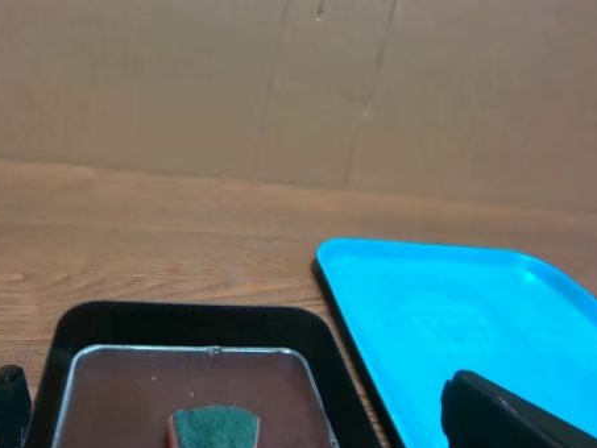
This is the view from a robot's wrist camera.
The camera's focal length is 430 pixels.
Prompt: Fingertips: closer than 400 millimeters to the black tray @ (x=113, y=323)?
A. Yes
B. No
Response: A. Yes

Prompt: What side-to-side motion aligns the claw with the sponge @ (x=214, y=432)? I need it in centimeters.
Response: Left by 1.3 centimeters.

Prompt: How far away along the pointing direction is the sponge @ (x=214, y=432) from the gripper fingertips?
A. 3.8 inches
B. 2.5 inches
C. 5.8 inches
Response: A. 3.8 inches

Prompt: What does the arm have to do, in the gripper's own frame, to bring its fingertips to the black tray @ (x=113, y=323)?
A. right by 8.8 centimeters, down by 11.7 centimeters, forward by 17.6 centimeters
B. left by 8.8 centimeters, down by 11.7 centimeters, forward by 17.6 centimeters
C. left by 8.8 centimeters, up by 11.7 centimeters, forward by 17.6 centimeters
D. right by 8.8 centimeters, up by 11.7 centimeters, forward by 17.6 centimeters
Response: B. left by 8.8 centimeters, down by 11.7 centimeters, forward by 17.6 centimeters

